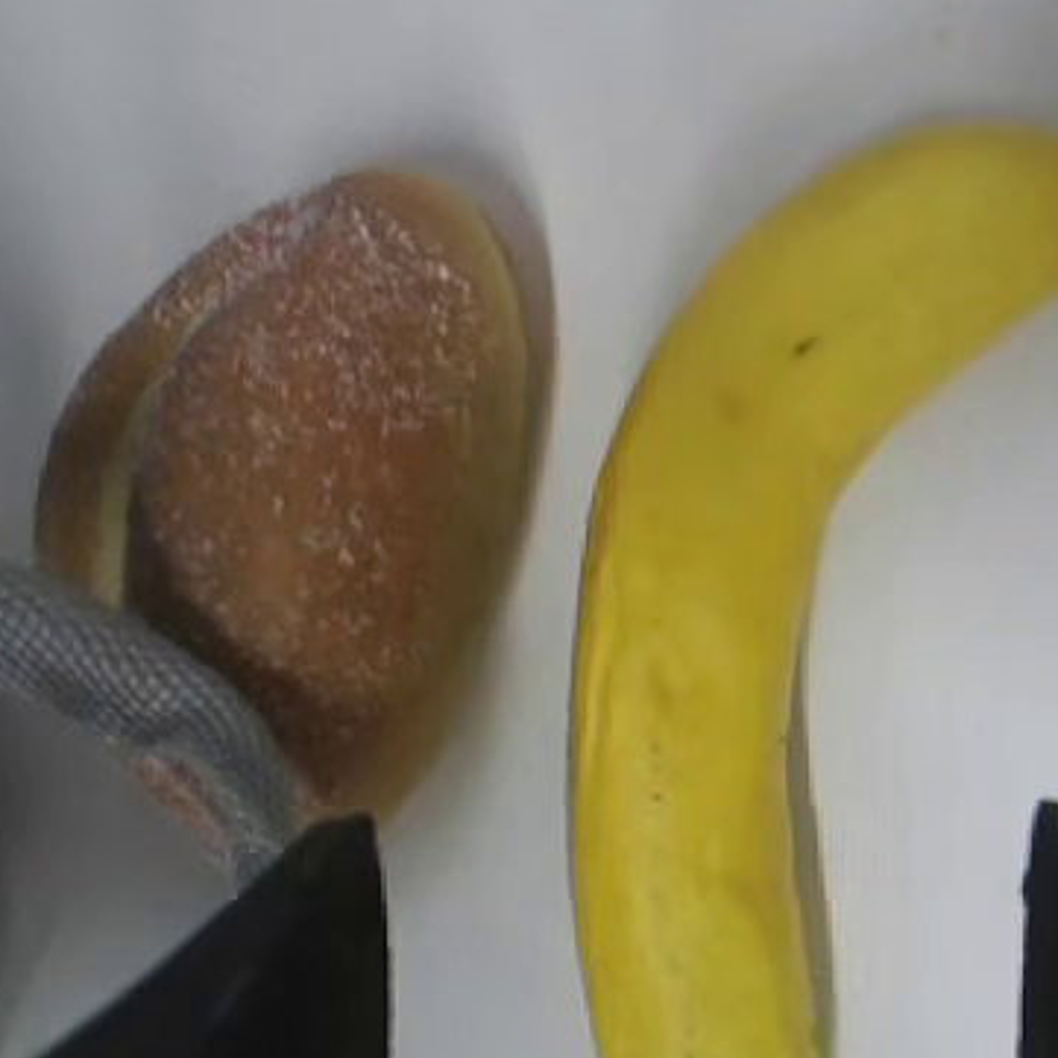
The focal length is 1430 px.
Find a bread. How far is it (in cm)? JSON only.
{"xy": [285, 473], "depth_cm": 20.3}
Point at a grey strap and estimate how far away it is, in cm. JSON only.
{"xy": [7, 628], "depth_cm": 18.6}
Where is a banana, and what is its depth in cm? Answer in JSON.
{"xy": [845, 306], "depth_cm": 20.6}
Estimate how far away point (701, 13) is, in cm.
23.9
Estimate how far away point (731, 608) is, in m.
0.214
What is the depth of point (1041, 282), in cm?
20.8
